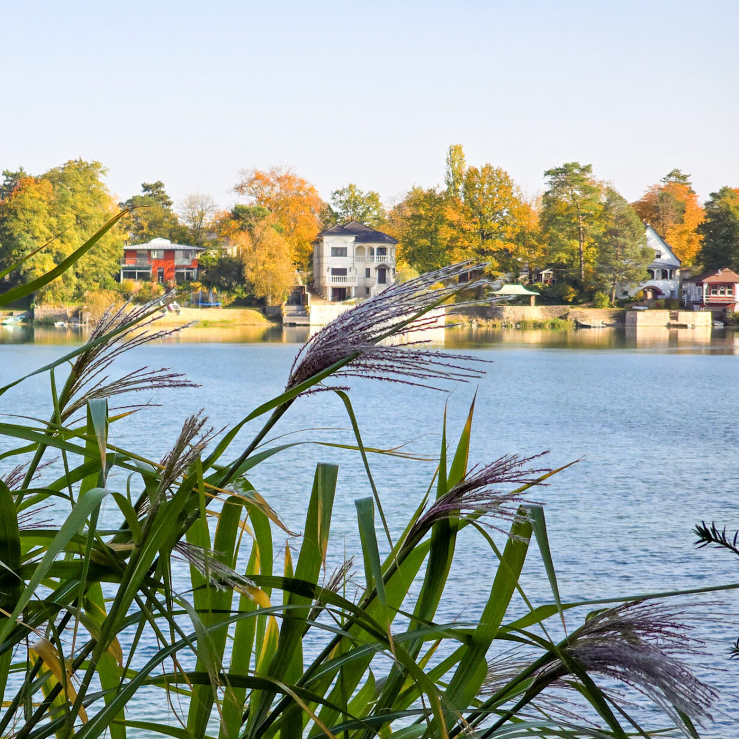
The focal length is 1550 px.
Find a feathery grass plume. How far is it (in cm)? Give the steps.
Position in the image: (383, 326)
Edges: (289, 376), (489, 282)
Size in the image = sqrt((489 - 289)**2 + (376 - 282)**2) = 221 px
True size ~ 27.0 cm
Depth = focal length * true size / size in the image = 1550 * 27.0 / 221 = 189.4 cm
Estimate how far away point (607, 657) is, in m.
1.880
